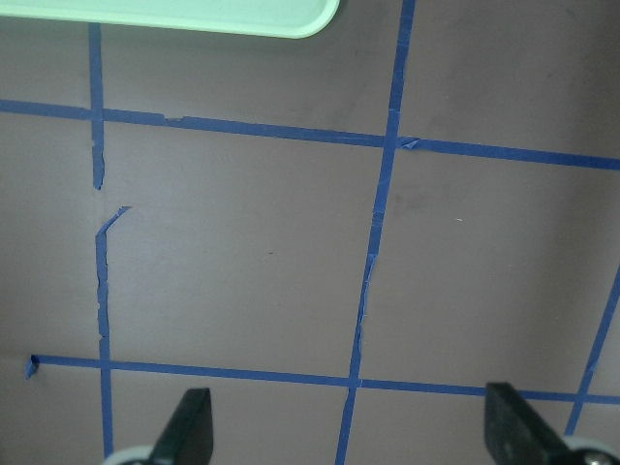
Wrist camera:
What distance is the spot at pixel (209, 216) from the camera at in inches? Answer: 15.5
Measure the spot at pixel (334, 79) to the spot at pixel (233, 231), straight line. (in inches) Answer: 6.1
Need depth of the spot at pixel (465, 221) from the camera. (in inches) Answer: 15.8
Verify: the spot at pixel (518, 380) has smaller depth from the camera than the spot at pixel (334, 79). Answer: no
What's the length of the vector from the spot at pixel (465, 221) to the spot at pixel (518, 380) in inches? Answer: 7.1
